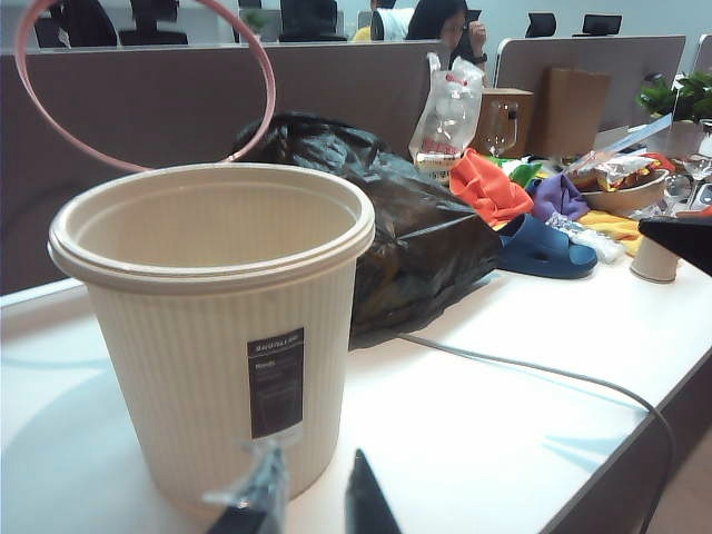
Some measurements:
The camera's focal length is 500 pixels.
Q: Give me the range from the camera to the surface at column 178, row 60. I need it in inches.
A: Roughly 29.5 inches
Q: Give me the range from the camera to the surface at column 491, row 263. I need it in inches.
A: Roughly 32.0 inches
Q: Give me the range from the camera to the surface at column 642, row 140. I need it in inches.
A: Roughly 54.2 inches
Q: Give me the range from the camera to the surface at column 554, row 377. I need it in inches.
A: Roughly 25.1 inches
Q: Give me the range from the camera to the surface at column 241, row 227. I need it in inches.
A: Roughly 20.9 inches
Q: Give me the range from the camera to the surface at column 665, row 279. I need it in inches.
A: Roughly 34.2 inches
